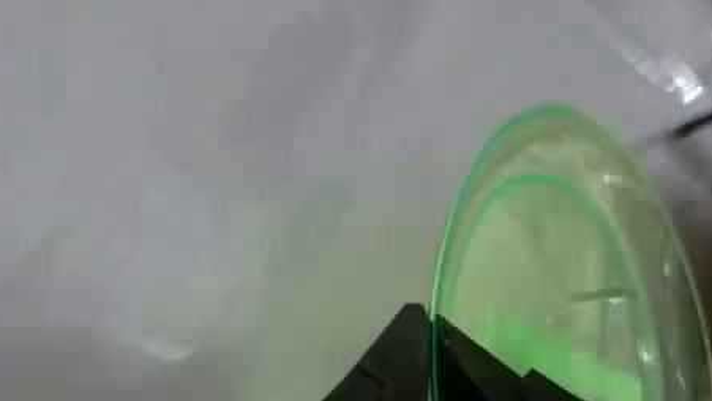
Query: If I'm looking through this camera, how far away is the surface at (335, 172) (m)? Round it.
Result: 0.19
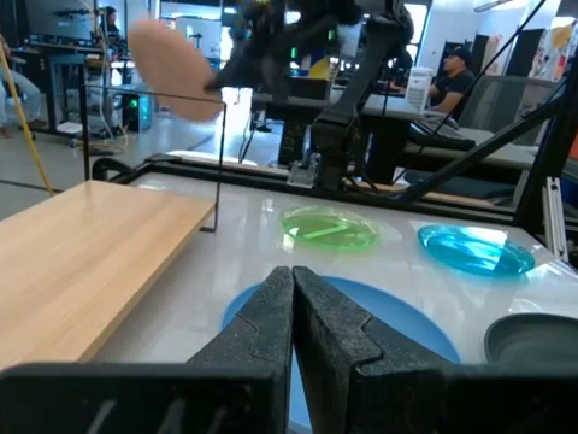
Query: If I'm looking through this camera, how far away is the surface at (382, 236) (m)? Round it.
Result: 0.63
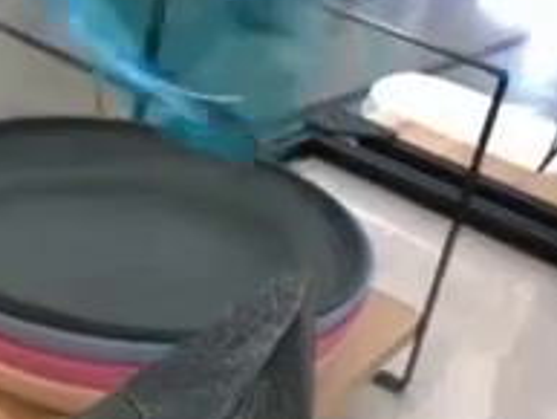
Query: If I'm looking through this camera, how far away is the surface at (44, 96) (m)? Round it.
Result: 2.91
